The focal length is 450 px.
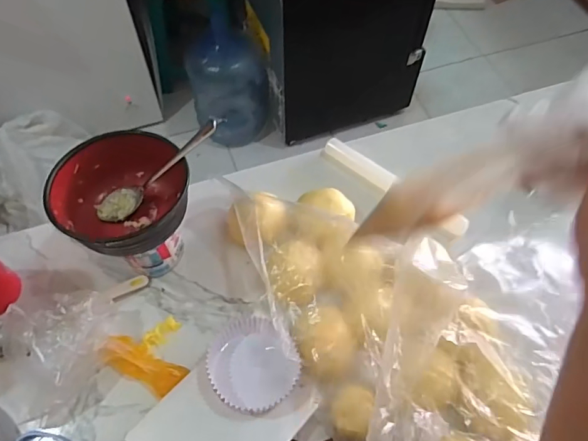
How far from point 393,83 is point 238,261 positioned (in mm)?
1281

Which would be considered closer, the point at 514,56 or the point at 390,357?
the point at 390,357

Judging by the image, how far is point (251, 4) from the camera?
1567 mm

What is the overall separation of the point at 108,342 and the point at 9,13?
1189mm

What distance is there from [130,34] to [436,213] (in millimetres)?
1463

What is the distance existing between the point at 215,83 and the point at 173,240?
3.811 ft

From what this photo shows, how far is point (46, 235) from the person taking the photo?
597mm

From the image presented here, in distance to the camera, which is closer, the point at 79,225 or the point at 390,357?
the point at 390,357

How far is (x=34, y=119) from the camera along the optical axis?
1445 millimetres

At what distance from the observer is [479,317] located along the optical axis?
1.594 feet

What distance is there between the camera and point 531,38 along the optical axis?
2046mm

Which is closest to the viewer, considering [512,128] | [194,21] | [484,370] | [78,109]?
[512,128]

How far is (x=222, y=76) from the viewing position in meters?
1.55

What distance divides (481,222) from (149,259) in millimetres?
439

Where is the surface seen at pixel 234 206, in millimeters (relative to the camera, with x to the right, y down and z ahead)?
(-75, -18, 569)

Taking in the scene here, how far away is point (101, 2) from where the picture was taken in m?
1.36

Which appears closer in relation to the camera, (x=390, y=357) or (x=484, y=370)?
(x=390, y=357)

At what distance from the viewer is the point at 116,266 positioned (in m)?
0.59

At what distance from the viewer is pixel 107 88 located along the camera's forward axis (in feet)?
5.18

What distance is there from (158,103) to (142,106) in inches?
2.34

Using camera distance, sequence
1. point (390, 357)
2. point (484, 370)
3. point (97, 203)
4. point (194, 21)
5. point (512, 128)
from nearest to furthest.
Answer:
point (512, 128), point (390, 357), point (484, 370), point (97, 203), point (194, 21)

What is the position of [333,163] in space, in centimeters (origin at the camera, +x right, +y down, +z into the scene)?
(5.9, -8.4, 66.8)

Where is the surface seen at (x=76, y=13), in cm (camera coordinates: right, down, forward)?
(-64.5, -61.5, 134.8)
